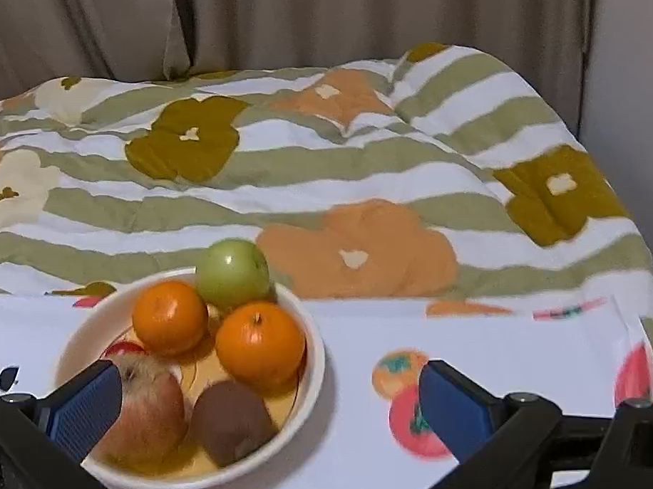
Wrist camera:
(1) What does the green apple at (232,275) measure across (cm)? Round it.
Solution: 5
(2) What is the distance between the camera and the green apple at (232,275) (cm)? Round it.
Solution: 38
(3) Guess how far the plate at (172,480) is from the lens. In cm, please. Round it.
Solution: 29
(4) Distance between the green apple at (232,275) and the plate at (172,480) please
In cm, please. Round it.
Solution: 15
